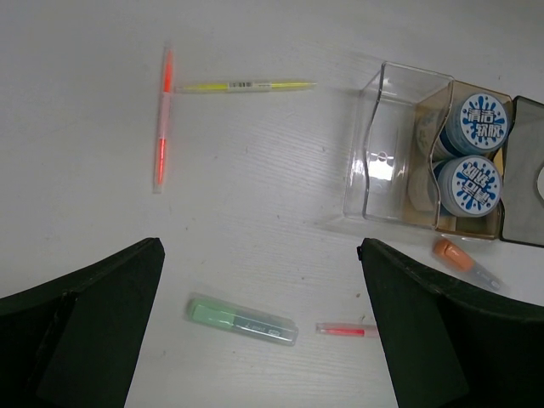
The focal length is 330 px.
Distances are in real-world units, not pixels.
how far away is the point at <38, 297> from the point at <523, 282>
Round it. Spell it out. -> Twenty-one inches
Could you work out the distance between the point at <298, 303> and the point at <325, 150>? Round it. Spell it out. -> Seven inches
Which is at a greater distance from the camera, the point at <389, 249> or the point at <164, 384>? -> The point at <164, 384>
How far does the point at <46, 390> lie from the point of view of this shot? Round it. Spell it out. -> Three inches
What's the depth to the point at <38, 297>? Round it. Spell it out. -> Three inches
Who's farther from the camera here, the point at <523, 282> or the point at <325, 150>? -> The point at <523, 282>
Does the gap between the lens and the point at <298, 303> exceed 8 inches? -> Yes
